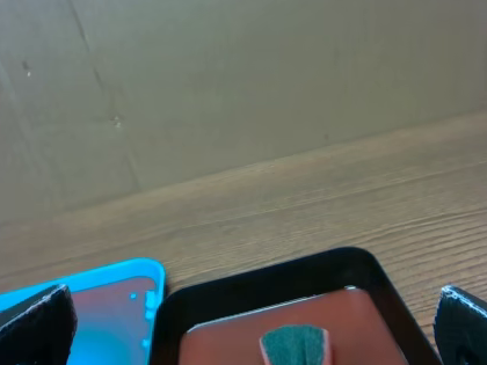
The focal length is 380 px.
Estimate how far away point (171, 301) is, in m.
0.318
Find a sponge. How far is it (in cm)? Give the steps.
Position in the image: (296, 344)
Edges: (262, 351), (329, 351)
Size in pixels = 329 - 262 = 67 px
Real size: about 4.8 cm
Distance = focal length * real size / size in pixels = 380 * 4.8 / 67 = 27.2 cm
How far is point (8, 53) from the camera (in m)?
0.552
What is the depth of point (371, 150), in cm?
58.3
